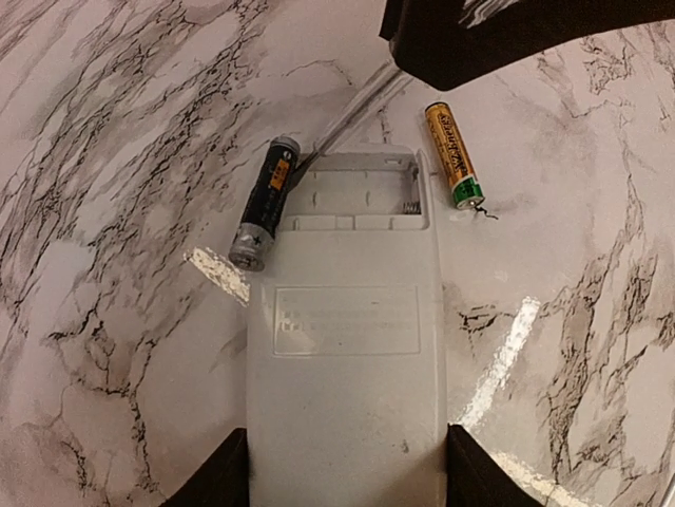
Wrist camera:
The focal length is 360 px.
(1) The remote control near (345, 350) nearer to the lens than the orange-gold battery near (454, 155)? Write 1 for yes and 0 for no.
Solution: 1
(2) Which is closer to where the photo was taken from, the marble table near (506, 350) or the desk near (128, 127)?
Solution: The marble table is nearer the lens.
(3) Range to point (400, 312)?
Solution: I'd estimate 9.2 centimeters.
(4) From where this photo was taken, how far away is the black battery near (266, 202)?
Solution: That's 9.6 centimeters.
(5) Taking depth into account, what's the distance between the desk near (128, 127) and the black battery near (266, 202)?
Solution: Roughly 9.2 centimeters.
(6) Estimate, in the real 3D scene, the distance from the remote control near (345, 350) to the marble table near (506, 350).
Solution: 5.7 centimeters
